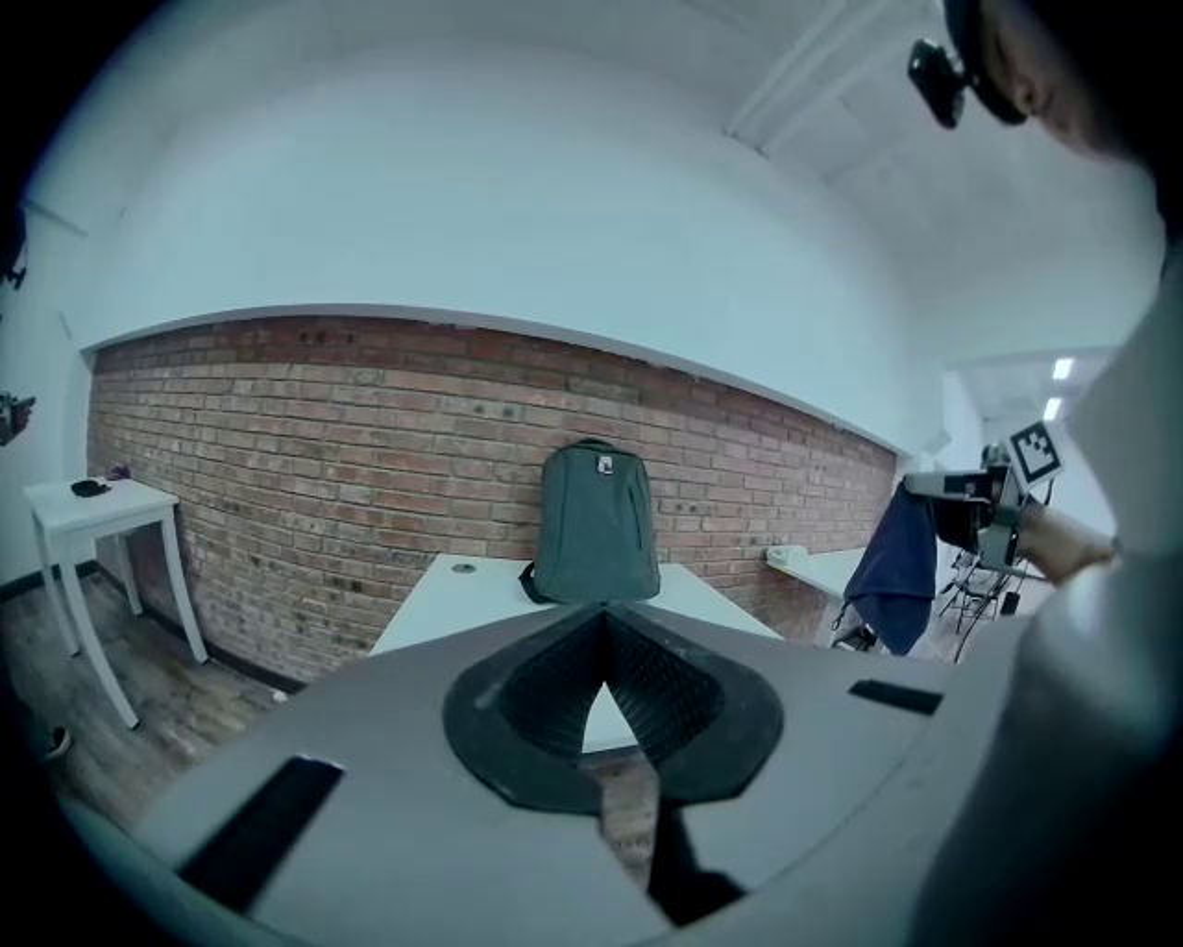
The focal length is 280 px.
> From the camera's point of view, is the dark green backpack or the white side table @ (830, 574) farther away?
white side table
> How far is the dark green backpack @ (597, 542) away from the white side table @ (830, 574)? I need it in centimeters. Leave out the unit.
101.2
